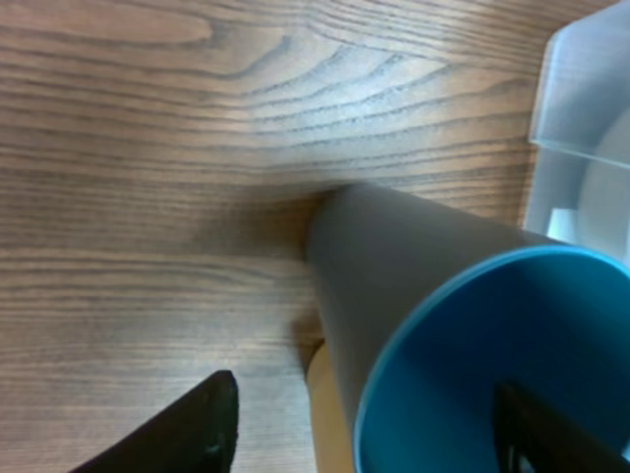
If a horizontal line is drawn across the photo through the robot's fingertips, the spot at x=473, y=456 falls below it.
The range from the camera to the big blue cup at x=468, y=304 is 20.5 cm.
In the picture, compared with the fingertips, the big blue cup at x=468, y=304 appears higher.
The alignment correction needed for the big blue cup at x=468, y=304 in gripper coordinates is 4.8 cm right and 4.6 cm down.
